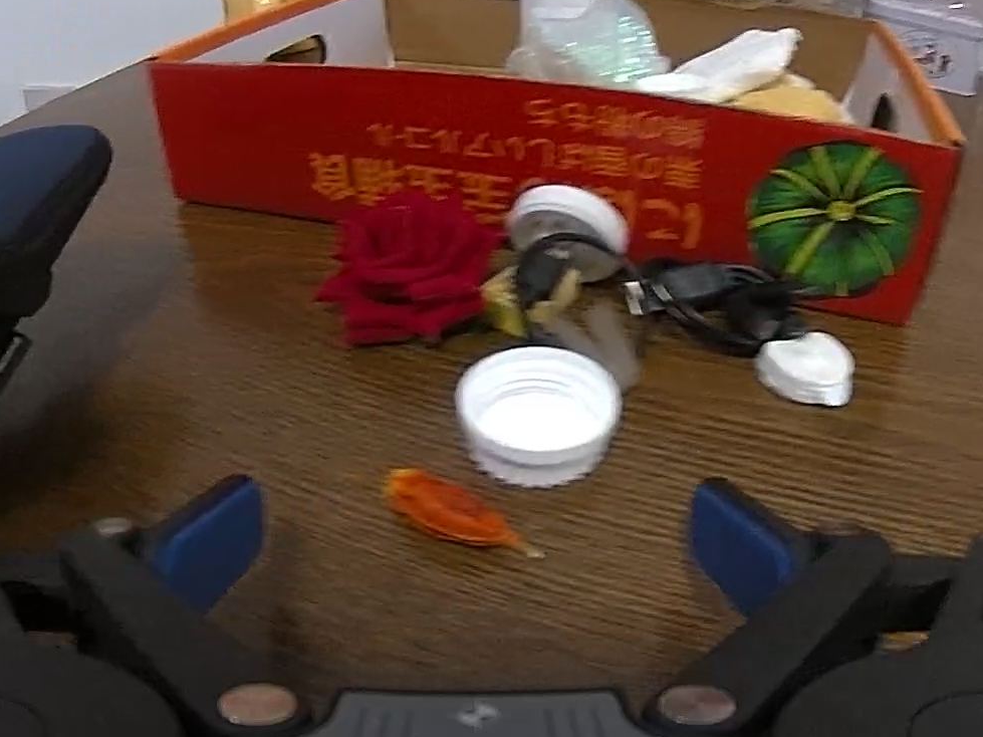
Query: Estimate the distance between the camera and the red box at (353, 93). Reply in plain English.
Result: The camera sees the red box at (353, 93) at a depth of 27.2 cm.
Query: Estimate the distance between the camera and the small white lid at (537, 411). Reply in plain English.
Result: The camera sees the small white lid at (537, 411) at a depth of 19.2 cm.
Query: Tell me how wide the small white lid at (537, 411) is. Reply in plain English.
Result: In reality, the small white lid at (537, 411) is 4.2 cm wide.
